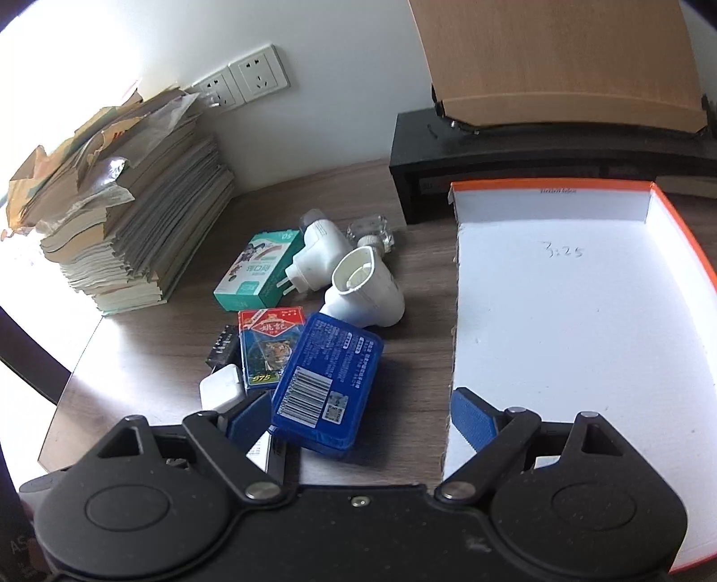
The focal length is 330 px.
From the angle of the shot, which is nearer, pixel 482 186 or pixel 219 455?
pixel 219 455

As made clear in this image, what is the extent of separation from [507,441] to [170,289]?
0.492 m

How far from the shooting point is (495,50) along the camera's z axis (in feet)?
0.847

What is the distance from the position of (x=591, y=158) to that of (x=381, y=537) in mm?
382

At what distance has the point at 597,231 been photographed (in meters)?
0.260

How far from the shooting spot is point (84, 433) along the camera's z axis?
31.7 cm

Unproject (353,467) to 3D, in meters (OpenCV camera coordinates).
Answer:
(-0.004, 0.101, 0.204)

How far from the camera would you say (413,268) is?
31.2cm

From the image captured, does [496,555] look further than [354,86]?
No

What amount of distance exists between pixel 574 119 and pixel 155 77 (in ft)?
2.237

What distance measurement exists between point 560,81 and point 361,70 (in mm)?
290

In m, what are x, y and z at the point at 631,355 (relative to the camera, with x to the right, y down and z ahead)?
(0.191, 0.029, 0.177)

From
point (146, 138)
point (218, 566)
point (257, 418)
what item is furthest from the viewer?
point (146, 138)

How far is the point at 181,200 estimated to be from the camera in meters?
0.459

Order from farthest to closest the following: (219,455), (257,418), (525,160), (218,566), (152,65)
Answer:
(152,65), (525,160), (257,418), (219,455), (218,566)

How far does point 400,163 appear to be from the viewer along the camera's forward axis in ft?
1.006

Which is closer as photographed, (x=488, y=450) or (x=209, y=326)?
(x=488, y=450)

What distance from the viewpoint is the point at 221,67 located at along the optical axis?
0.418m

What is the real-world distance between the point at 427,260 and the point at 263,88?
41.1cm

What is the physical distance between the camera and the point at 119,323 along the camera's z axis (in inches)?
18.22

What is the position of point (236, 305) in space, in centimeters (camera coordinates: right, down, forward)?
(-13.2, -0.9, 34.3)

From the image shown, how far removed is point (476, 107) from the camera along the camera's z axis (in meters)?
0.294

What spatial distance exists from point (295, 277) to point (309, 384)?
0.135 m
